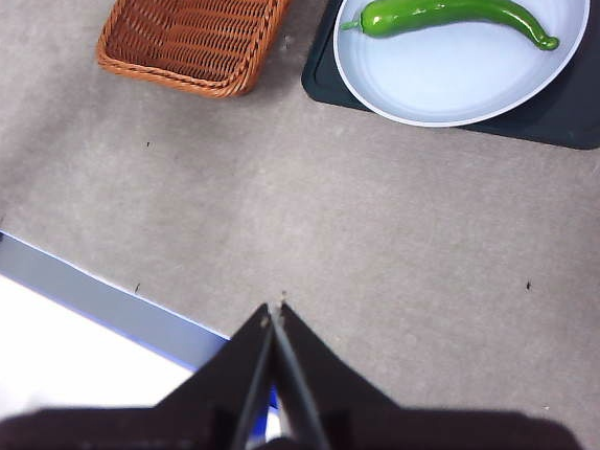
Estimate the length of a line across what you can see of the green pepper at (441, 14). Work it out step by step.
Physical span ≈ 13.9 cm
Endpoints: (364, 8), (538, 22)
Apparent span = √((538 − 364)² + (22 − 8)²) = 175 px
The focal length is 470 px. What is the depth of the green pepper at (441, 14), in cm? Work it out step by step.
Distance = focal length × physical span ÷ apparent span = 470 × 13.9 ÷ 175 = 37.3 cm
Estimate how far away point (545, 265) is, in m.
0.35
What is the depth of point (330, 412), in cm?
7.2
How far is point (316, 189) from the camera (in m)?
0.43
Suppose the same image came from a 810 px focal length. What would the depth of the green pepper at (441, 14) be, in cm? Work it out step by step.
Distance = focal length × physical span ÷ apparent span = 810 × 13.9 ÷ 175 = 64.3 cm
